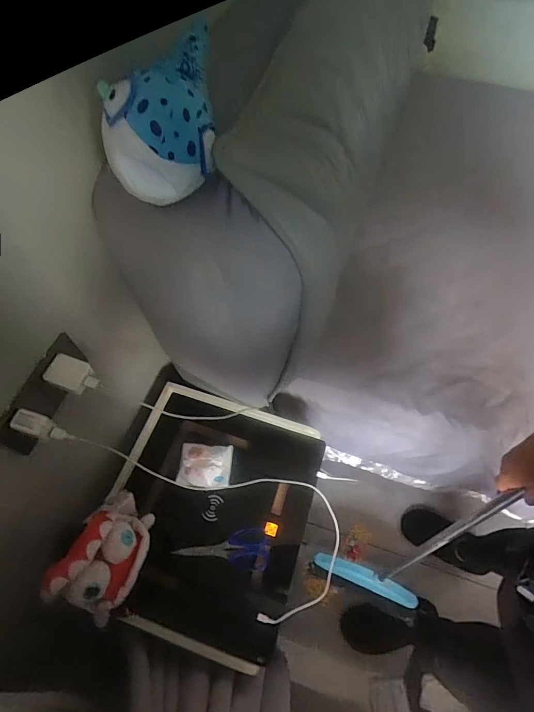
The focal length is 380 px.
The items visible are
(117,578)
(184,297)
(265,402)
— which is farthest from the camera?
(265,402)

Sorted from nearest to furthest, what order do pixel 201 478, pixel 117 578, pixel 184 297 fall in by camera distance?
pixel 184 297 → pixel 117 578 → pixel 201 478

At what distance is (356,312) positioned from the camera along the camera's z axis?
1.103m

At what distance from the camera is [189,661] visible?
24.61 inches

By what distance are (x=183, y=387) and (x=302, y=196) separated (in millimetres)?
551

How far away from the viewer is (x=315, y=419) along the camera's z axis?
1.002 meters

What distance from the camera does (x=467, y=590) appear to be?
1036 mm

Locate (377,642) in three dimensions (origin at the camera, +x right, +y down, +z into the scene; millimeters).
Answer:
(285, 739, 980)

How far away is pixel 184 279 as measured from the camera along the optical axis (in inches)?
19.58

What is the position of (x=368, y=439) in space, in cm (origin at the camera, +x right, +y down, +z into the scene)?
(26.8, 22.2, 100.3)

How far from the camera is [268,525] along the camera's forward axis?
76.1cm

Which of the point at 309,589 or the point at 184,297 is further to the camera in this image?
the point at 309,589

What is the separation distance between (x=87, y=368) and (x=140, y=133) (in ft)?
1.078

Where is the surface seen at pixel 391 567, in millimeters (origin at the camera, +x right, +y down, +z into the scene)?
(359, 610, 1097)

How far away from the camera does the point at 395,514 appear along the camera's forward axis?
1.160 meters

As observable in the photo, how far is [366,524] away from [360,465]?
0.178m

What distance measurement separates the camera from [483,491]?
1.044m

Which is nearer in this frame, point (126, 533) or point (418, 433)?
point (126, 533)

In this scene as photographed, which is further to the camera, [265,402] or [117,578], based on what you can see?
[265,402]

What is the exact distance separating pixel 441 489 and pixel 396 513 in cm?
16.1

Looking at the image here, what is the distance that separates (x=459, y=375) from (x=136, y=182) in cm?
90.5

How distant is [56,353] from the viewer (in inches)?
22.04

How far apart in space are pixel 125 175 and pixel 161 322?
0.228 meters
